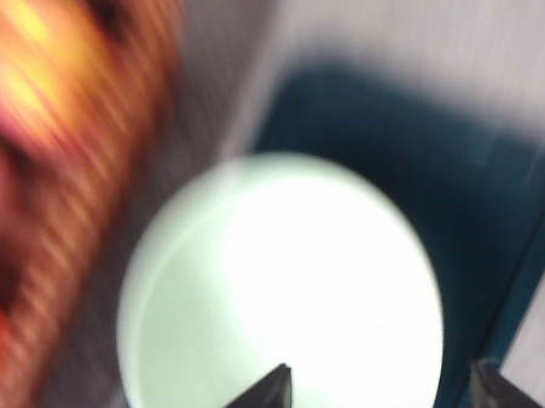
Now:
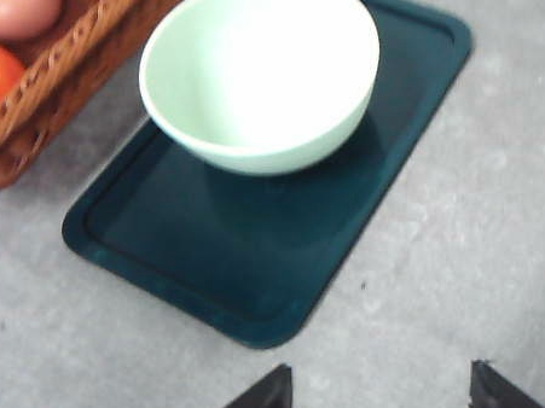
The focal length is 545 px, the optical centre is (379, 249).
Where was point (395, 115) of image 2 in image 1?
[471, 315]
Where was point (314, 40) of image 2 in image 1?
[342, 240]
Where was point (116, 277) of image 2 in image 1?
out of view
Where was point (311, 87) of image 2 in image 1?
[346, 290]
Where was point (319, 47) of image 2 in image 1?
[350, 250]
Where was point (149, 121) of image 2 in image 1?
hidden
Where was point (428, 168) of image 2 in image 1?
hidden
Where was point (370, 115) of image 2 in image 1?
hidden
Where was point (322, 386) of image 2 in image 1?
out of view
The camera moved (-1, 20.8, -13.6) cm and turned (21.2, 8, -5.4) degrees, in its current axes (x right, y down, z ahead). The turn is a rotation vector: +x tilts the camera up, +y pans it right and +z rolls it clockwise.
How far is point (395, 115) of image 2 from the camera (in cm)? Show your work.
In image 1: (471, 315)
Lens distortion: small
With the camera's turn undone = (471, 315) rotated by (-21.2, -8, 5.4) degrees = (382, 544)
Parallax in y = 544 − 115 = 429 px
Pixels from centre = 544 − 249 = 295 px
Depth = (focal length × move down − pixels from centre × move ahead) ÷ parallax = (545 × 20.8 − 295 × (-13.6)) ÷ 429 = (11336 − (-4012)) ÷ 429 = 15348 ÷ 429 = 35.8 cm
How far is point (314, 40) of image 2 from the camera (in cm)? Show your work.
In image 1: (342, 240)
Lens distortion: small
With the camera's turn undone = (342, 240) rotated by (-21.2, -8, 5.4) degrees = (249, 444)
Parallax in y = 444 − 40 = 404 px
Pixels from centre = 444 − 249 = 195 px
Depth = (focal length × move down − pixels from centre × move ahead) ÷ parallax = (545 × 20.8 − 195 × (-13.6)) ÷ 404 = (11336 − (-2652)) ÷ 404 = 13988 ÷ 404 = 34.6 cm
